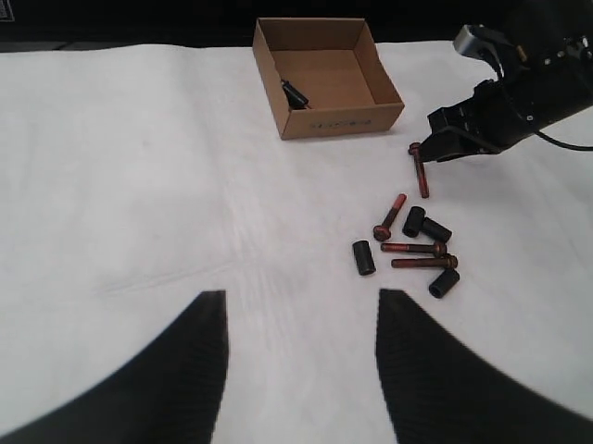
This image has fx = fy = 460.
Looking through the camera, the spot at pixel (313, 363) is about 42 cm away.
The camera's distance to the spot at pixel (162, 313) comes out to 42 cm.
The camera sees the spot at pixel (138, 156) at a depth of 48 cm.
